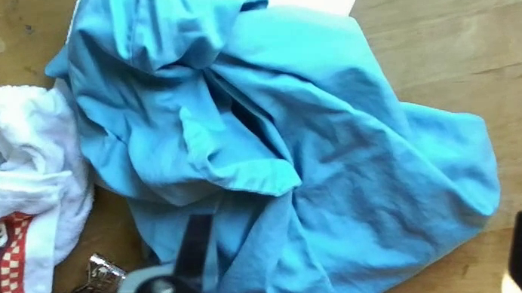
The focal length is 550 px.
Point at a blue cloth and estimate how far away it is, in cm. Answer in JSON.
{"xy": [336, 138], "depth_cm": 42.7}
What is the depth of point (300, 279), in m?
0.476
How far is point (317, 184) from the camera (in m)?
0.458
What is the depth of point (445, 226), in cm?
45.1
